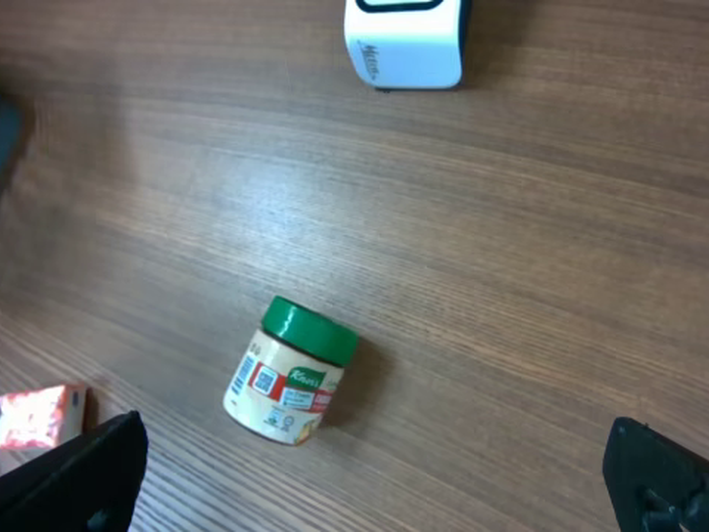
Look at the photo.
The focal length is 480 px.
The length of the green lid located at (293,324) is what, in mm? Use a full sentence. The span of the green lid located at (293,324) along its longest direction is 62 millimeters.
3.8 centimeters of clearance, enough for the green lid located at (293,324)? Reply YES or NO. YES
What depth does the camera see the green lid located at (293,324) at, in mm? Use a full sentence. The z-distance from the camera to the green lid located at (293,324) is 303 millimeters.
